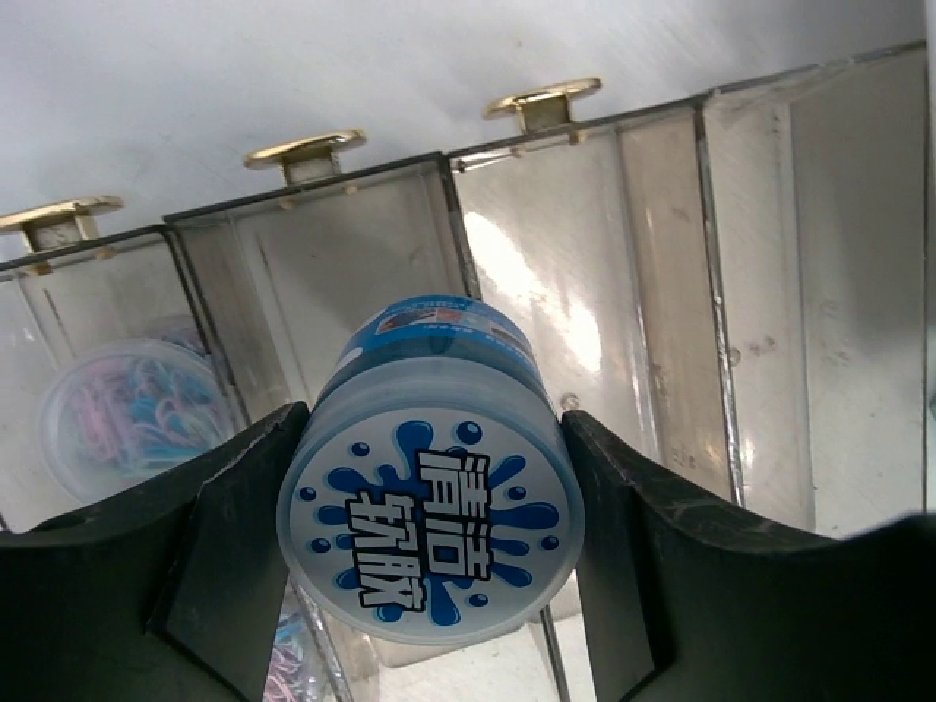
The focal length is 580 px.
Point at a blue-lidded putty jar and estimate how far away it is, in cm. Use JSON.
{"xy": [430, 518], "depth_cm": 11.4}
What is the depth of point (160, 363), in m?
0.184
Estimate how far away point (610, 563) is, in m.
0.099
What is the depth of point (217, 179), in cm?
21.4
